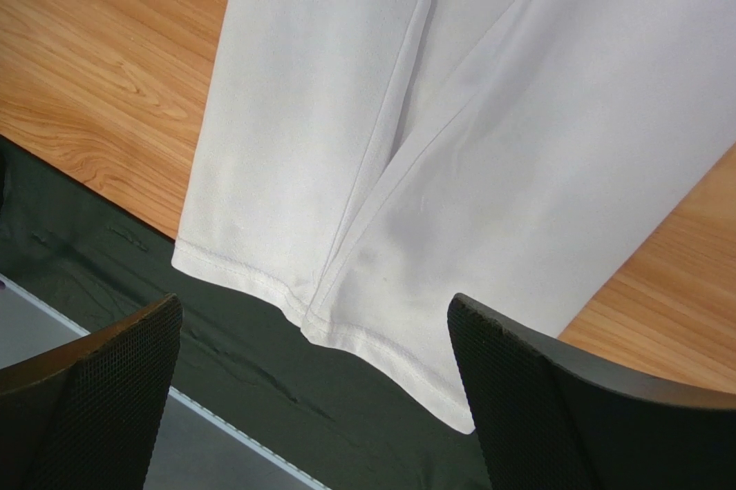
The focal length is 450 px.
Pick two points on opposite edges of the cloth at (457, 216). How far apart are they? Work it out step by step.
Real size ≈ 25.6 cm
Edges: (182, 216), (665, 216)
Apparent size = 665 − 182 = 483 px
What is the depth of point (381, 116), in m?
0.22
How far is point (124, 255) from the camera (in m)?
0.31
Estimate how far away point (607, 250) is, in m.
0.21
